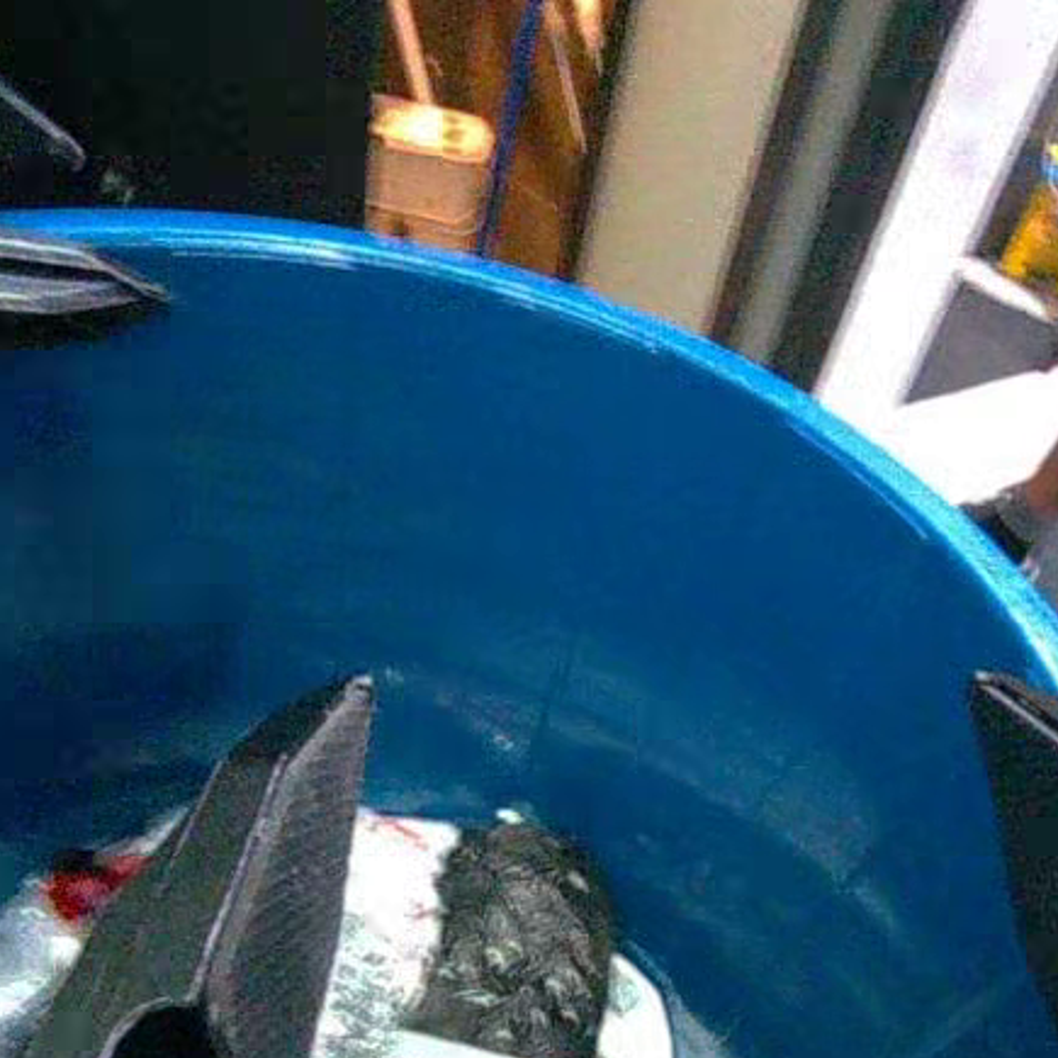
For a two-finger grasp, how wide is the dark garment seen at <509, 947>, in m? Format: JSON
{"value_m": 0.057}
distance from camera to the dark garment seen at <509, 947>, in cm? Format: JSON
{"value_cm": 30.9}
